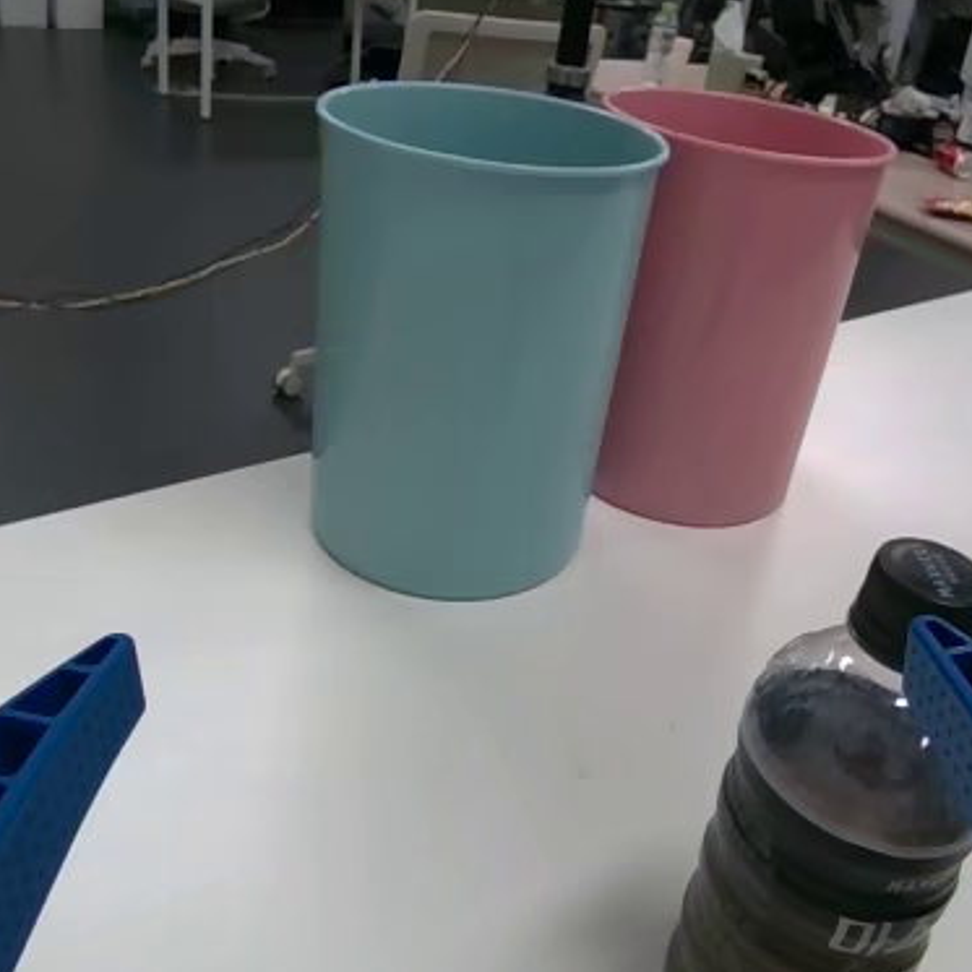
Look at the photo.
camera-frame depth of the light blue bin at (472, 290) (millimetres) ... 431
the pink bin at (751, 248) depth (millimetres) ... 518
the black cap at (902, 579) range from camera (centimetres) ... 25
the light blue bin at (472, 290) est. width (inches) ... 6
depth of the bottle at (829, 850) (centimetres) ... 26
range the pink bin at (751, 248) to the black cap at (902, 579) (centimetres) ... 29
